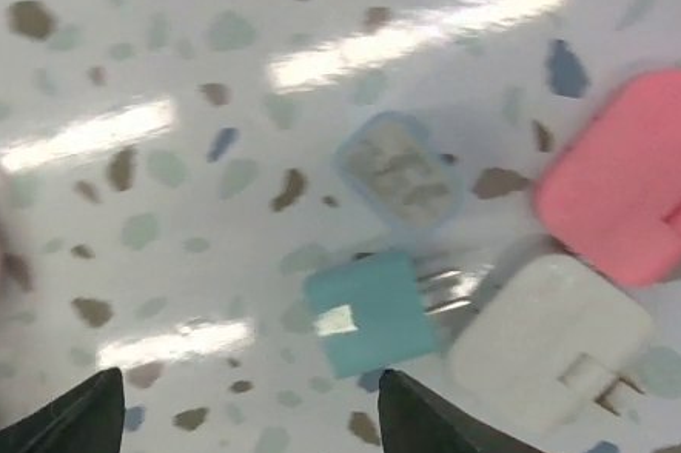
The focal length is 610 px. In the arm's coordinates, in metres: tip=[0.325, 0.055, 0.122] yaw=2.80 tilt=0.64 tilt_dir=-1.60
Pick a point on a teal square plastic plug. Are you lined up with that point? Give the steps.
Teal square plastic plug: pixel (364, 302)
Going straight down, the gripper lands at: (304, 296)
Error right in the image: about 0.023 m
Error up in the image: about -0.001 m
Image right, in the arm's axes = (cos(yaw), sin(yaw)) = (cos(2.80), sin(2.80)) = (-0.942, 0.335)
Image up, in the arm's axes = (-sin(yaw), cos(yaw)) = (-0.335, -0.942)
Move = error right * image right + error up * image up = 0.023 * (-0.942, 0.335) + (-0.001) * (-0.335, -0.942) = (-0.021, 0.009) m
New position = tip + move = (0.325, 0.055) + (-0.021, 0.009) = (0.304, 0.064) m
Distance to move = sqrt((-0.021)^2 + 0.009^2) = 0.023 m
Lined up (within 0.02 m)? 0.023 >= 0.02, so no
